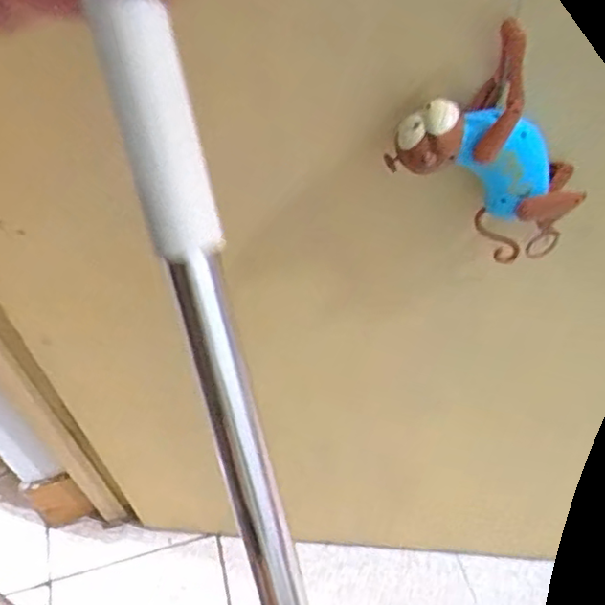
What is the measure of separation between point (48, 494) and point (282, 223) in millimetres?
772

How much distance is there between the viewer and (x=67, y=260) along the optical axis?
62.1cm

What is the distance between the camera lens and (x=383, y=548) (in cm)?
113.7

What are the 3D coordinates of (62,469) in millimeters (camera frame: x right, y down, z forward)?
(-402, 280, 1067)

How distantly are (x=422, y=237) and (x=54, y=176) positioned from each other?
12.81 inches

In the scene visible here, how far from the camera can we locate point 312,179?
0.573m

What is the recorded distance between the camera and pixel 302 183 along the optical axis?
58.5 centimetres

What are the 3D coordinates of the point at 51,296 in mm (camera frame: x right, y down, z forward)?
(-264, -7, 669)

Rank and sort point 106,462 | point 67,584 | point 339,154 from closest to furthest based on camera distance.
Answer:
1. point 339,154
2. point 106,462
3. point 67,584

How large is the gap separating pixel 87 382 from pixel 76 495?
420 millimetres

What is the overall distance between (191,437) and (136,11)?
0.738 meters

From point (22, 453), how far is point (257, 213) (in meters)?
0.639

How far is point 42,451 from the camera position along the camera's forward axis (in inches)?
40.00

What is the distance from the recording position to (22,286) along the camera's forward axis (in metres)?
0.663

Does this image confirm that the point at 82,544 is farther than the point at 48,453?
Yes

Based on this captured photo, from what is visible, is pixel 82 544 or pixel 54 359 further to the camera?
pixel 82 544

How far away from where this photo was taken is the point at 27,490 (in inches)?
43.82

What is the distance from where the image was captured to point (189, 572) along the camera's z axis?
114.7 cm

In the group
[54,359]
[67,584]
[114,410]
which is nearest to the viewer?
[54,359]

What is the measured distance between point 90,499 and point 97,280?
638 mm

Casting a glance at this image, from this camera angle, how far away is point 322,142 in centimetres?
53.9

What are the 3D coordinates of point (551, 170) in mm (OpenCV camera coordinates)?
(194, -102, 495)

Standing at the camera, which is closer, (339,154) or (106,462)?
(339,154)
